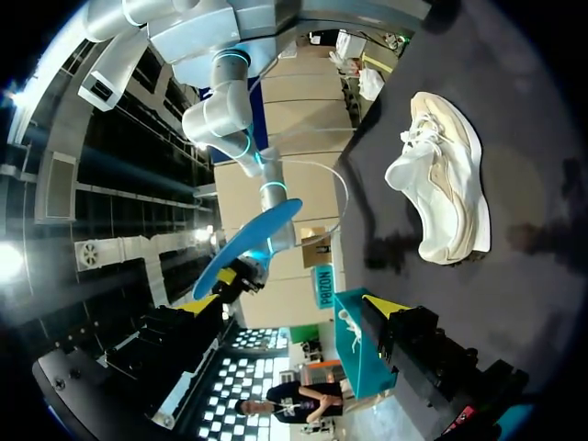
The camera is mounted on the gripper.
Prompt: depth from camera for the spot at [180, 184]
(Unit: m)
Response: 6.054 m

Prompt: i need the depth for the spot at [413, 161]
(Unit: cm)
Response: 18.7 cm

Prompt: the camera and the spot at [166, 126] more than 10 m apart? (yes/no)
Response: no

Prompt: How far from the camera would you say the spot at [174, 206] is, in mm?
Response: 6080 mm

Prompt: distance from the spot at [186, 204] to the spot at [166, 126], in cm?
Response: 316.7 cm

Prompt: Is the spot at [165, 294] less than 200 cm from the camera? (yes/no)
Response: no

